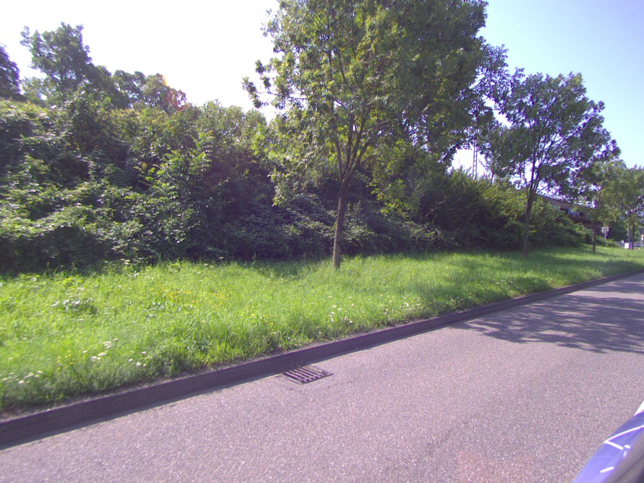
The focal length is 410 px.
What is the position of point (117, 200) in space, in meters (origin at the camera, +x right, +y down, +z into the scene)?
(-6.03, -1.15, 11.58)

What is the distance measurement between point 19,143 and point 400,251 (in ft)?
47.8

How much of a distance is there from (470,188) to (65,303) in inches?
923

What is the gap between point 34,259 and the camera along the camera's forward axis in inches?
313

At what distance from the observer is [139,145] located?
619 inches

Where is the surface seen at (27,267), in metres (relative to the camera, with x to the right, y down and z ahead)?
(-6.01, 0.51, 7.90)

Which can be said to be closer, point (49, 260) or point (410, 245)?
point (49, 260)

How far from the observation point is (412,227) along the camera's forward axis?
20206 mm

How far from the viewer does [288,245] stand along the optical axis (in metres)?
13.5

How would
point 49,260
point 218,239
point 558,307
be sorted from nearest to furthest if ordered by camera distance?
point 49,260 → point 558,307 → point 218,239

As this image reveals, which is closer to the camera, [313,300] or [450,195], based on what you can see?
[313,300]

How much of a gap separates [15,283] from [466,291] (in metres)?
8.58

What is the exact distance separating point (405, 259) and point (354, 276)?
6034mm

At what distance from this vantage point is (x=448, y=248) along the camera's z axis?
69.9 ft

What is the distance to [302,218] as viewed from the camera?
1560cm

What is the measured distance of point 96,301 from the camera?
633 centimetres

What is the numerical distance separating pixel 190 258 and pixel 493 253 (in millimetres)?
15974

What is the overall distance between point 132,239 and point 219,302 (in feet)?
13.9

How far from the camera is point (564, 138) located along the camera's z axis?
67.5 ft

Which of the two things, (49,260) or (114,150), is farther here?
(114,150)

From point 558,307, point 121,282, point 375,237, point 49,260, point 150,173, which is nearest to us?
point 121,282

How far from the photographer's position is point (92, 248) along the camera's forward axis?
29.9 feet

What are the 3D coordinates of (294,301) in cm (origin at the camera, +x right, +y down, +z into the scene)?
(-49, 102, 727)
